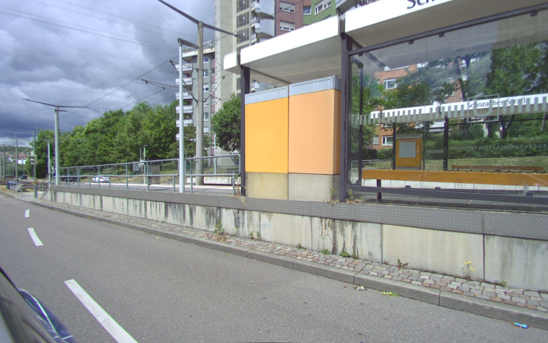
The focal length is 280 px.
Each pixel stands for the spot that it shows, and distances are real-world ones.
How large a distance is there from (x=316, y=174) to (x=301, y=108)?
45.2 inches

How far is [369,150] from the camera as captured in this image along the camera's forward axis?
171 inches

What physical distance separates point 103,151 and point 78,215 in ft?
164

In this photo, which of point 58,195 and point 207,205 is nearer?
point 207,205

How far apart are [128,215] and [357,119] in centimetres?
804

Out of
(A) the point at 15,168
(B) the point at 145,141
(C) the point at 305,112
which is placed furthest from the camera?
(A) the point at 15,168

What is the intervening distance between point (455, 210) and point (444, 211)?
119mm

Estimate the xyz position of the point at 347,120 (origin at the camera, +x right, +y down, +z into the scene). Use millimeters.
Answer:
(1237, -780, 4539)

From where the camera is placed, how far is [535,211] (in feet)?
9.98

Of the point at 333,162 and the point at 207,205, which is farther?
the point at 207,205

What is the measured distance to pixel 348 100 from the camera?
4524 millimetres

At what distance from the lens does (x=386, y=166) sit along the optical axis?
174 inches

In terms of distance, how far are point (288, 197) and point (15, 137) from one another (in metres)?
74.2

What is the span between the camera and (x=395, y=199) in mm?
4205

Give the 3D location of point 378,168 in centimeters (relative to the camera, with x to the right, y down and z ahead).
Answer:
(166, -3, 434)

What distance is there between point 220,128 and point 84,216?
68.6 ft

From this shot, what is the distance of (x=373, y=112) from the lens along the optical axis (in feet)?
14.0

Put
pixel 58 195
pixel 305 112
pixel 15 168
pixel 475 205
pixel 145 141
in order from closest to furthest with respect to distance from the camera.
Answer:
pixel 475 205 < pixel 305 112 < pixel 58 195 < pixel 145 141 < pixel 15 168

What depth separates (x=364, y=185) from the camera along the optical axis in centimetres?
435

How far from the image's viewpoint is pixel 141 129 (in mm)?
52214

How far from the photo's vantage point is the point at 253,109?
5.68m

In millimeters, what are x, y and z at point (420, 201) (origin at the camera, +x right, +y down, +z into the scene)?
(2183, 442, 4113)

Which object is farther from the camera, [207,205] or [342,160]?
[207,205]
